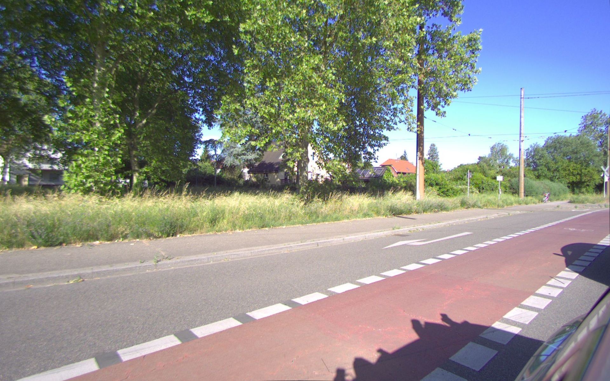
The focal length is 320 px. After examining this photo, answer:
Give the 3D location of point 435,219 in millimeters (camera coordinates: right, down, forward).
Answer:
(5751, 1352, 13460)

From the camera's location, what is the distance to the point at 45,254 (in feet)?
20.3

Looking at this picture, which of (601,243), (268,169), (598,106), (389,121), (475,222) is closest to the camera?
(601,243)

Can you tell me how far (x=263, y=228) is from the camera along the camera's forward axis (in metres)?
9.80

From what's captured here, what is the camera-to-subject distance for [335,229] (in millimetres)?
10235

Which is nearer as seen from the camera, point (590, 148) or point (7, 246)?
point (7, 246)

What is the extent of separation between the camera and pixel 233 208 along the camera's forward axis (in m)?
10.1

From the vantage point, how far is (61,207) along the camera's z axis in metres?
7.83

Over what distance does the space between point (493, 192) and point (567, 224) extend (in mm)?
19938

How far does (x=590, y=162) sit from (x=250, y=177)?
53.6 meters

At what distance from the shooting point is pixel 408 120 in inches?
647

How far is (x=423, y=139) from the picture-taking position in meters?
19.4

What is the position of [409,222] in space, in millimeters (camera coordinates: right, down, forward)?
(4243, 1338, 12371)

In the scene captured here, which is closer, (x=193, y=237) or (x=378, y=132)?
(x=193, y=237)

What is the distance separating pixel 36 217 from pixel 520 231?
1430cm

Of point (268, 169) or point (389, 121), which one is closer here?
point (389, 121)

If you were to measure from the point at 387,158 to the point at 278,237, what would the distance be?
72.8 metres

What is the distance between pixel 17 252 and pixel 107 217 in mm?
1796

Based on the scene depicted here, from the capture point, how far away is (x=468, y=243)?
8.51 m

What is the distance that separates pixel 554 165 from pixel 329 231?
56.0 meters

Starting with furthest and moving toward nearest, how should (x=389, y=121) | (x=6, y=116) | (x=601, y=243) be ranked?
1. (x=6, y=116)
2. (x=389, y=121)
3. (x=601, y=243)

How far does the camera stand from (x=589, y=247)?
804 cm

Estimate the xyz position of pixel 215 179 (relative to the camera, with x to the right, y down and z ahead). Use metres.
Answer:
(-12.95, -1.07, 48.09)
